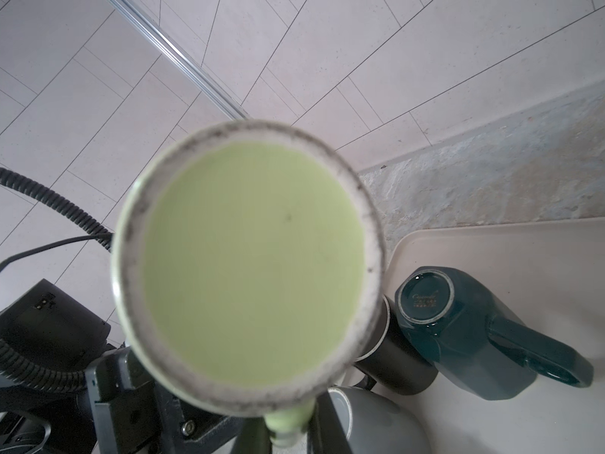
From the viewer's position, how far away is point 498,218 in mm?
341

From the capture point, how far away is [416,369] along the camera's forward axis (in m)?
0.26

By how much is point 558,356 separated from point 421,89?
418 millimetres

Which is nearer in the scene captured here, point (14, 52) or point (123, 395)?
point (123, 395)

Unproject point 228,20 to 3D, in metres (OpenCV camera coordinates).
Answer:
(-0.160, -0.410, 0.560)

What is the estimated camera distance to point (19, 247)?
54.2cm

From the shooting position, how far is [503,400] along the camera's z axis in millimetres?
232

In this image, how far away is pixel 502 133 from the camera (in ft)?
1.37

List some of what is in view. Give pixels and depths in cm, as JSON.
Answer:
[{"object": "dark teal mug", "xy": [451, 327], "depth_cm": 19.4}]

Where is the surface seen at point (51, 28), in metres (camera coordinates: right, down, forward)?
(-0.596, -0.438, 0.602)

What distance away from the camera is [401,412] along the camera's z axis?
24.9 centimetres

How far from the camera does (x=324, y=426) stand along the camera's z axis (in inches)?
2.59

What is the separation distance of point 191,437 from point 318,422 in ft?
0.39

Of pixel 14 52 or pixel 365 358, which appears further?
pixel 14 52

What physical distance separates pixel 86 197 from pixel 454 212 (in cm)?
79.1

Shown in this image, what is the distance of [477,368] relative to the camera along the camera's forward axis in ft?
0.68

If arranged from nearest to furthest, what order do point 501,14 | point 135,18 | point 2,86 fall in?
1. point 501,14
2. point 2,86
3. point 135,18

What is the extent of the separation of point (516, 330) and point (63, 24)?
1.00 meters
